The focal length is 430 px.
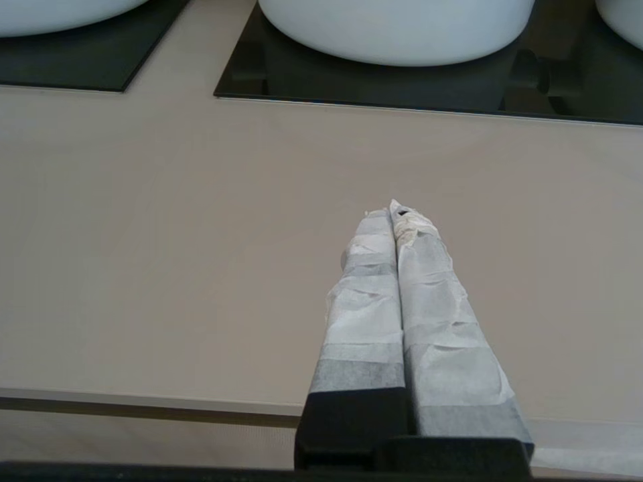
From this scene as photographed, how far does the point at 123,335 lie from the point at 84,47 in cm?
33.0

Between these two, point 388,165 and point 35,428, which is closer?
point 35,428

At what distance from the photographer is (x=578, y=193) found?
305 millimetres

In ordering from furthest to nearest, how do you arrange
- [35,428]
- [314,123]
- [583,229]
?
[314,123] > [583,229] > [35,428]

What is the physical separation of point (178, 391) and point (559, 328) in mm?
217

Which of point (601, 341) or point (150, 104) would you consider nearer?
point (601, 341)

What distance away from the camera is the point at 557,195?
304mm

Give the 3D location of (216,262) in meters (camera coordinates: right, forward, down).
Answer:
(-0.066, 0.282, 0.014)

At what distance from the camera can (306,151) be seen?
34.1cm

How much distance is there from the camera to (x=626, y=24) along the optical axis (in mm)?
427

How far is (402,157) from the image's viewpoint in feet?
1.093

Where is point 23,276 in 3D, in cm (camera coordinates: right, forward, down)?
(-18.5, 28.3, 2.2)

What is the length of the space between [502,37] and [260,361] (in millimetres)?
375

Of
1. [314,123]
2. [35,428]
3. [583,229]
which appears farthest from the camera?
[314,123]

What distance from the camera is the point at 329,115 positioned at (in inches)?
14.47

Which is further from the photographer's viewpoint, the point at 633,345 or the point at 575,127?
the point at 575,127

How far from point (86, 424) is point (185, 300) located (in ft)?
0.258

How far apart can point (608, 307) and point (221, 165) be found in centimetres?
28.4

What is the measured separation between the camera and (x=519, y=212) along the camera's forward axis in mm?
296

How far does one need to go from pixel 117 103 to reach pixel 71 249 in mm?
158

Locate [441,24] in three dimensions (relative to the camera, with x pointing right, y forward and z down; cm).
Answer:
(10.6, 37.2, -19.1)

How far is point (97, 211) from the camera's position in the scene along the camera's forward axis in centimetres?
31.4

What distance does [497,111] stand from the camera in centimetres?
36.4
